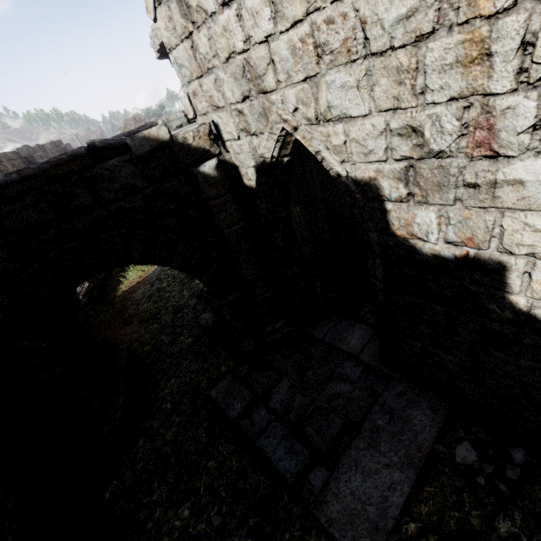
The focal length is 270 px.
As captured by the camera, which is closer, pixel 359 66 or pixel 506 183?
pixel 506 183

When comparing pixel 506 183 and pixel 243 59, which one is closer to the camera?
pixel 506 183

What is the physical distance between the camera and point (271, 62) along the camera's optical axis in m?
2.79

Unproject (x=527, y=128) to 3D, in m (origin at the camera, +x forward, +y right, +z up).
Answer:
(1.78, 1.69, 0.93)

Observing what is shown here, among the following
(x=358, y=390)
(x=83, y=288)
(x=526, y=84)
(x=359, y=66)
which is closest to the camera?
(x=526, y=84)

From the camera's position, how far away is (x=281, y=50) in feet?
8.65

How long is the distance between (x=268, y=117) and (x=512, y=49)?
2.26 metres

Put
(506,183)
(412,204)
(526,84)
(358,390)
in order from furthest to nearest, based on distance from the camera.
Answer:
(358,390) → (412,204) → (506,183) → (526,84)

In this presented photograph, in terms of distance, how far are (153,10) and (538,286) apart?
5295 mm

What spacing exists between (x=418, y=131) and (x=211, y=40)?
263cm

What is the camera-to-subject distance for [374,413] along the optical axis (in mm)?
4121

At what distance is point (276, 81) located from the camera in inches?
113

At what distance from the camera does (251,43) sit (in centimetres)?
282

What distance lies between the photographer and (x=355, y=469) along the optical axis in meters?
3.66

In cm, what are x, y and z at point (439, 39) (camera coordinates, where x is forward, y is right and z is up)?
(182, 114, 156)

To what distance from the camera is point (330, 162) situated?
9.61ft

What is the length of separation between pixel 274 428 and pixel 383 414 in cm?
171

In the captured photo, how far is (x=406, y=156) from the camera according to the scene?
2410 millimetres

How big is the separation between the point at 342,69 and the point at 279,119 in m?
0.92

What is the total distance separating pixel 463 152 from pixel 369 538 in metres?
4.14

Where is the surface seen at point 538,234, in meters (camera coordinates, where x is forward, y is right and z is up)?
(2.07, 2.05, 0.28)

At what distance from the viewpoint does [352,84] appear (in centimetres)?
237

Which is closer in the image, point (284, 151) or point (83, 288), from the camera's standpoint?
point (284, 151)
